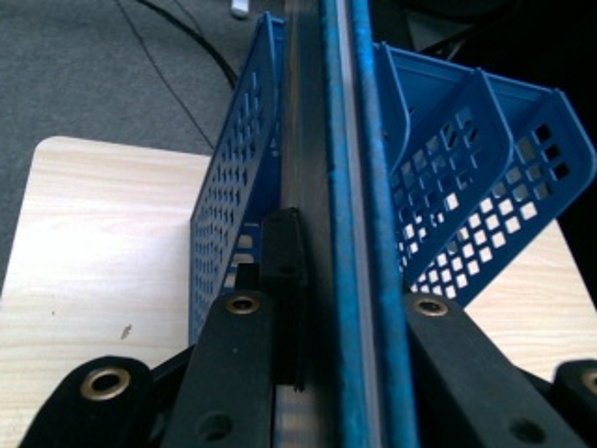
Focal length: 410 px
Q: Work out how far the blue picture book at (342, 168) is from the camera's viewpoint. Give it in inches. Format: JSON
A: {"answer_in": 2.8}
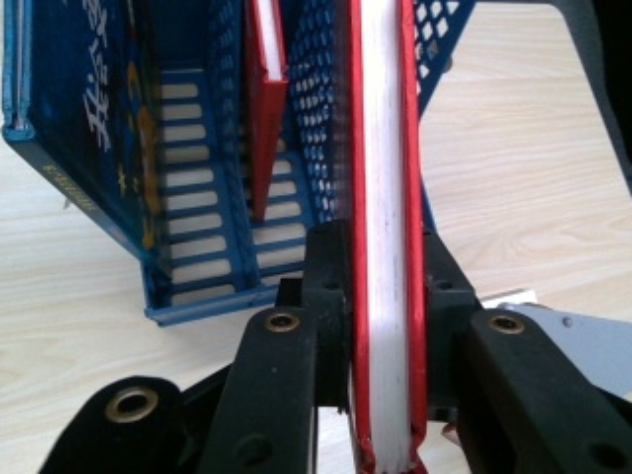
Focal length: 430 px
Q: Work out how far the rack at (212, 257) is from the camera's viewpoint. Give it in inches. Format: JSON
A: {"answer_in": 16.4}
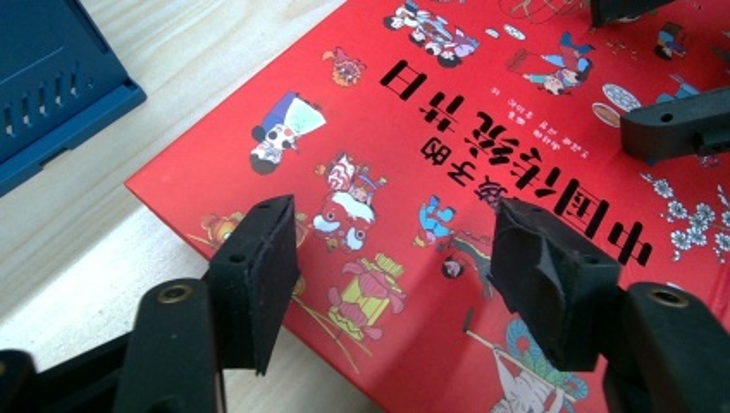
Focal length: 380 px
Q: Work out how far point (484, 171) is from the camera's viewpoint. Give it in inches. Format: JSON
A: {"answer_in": 5.0}
